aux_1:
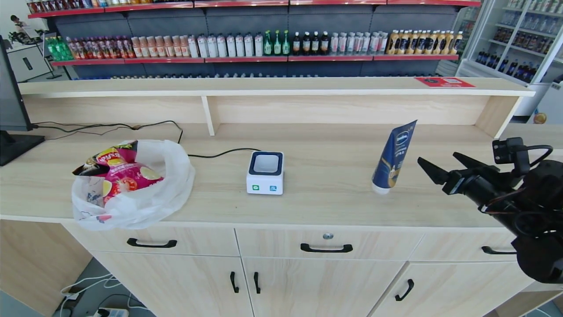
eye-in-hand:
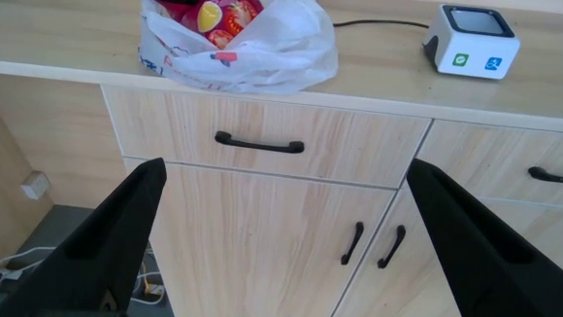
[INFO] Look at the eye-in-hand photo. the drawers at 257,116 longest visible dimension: 44.7 centimeters
